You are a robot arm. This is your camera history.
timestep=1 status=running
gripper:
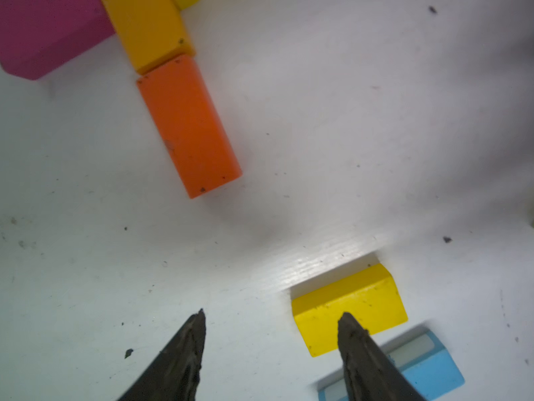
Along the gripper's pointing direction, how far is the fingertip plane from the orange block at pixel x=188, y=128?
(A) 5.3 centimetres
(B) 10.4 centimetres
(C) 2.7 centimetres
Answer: A
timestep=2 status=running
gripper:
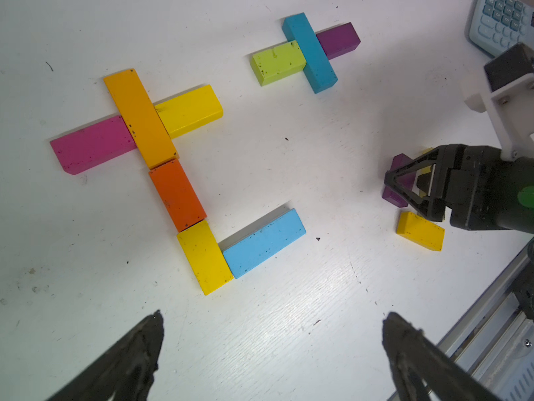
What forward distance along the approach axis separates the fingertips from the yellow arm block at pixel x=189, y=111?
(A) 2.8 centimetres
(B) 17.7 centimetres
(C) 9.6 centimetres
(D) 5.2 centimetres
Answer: B
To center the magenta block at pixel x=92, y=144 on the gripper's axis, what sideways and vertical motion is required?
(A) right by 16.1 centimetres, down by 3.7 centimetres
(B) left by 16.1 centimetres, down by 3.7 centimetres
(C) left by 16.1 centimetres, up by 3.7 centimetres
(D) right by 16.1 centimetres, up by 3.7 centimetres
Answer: C
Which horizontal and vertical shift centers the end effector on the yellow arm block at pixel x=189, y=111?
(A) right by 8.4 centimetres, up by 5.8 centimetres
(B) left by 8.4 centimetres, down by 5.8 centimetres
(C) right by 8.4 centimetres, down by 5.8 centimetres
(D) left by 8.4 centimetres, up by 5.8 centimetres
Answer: D
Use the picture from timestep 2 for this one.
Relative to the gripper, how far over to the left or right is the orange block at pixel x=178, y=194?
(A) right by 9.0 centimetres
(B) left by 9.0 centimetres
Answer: B
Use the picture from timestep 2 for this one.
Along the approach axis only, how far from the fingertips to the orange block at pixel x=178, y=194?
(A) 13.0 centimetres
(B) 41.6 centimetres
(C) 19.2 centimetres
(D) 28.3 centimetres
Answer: A
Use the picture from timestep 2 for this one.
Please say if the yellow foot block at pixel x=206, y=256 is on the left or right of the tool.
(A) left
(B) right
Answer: A
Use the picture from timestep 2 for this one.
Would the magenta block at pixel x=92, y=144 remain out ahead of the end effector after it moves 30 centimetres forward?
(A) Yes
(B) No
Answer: B
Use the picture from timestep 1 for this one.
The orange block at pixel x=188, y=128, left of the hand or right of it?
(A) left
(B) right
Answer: A
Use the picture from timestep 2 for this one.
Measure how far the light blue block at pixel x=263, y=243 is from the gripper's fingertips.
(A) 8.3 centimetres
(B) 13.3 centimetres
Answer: B
